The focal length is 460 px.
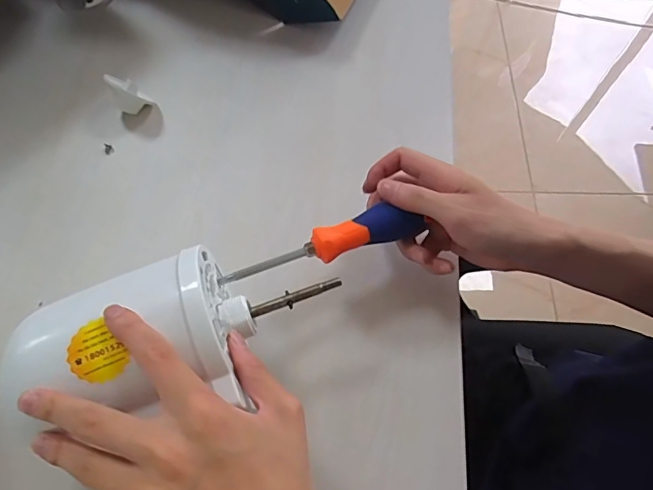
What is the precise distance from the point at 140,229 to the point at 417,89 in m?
0.33

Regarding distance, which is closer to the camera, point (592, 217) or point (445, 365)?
point (445, 365)

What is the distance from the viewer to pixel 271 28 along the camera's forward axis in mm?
542

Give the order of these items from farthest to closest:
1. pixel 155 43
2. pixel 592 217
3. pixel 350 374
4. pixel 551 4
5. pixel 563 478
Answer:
pixel 551 4, pixel 592 217, pixel 155 43, pixel 563 478, pixel 350 374

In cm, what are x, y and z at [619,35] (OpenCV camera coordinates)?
(97.4, -69.4, 154.2)

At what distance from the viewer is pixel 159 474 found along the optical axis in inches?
9.25

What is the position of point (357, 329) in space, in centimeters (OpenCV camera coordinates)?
(2.7, 7.2, 40.0)

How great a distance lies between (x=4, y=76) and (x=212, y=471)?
48.9 centimetres

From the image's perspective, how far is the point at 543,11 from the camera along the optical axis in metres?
1.52

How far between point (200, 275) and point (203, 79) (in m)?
0.28

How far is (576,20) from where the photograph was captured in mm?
1531

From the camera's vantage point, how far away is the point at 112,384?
0.28 meters

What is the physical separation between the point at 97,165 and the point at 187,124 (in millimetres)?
98

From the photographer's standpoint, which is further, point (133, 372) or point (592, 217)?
point (592, 217)

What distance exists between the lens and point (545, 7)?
154.1 centimetres

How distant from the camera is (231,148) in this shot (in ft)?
1.54

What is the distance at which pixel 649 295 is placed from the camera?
375 mm

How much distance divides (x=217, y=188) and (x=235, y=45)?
18.5 centimetres

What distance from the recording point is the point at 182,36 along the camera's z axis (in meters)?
0.53

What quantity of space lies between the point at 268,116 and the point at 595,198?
1128 millimetres

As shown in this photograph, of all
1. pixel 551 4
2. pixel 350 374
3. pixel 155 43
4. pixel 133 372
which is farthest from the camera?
pixel 551 4

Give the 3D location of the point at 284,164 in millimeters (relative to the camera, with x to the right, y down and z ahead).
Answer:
(-42, -81, 465)
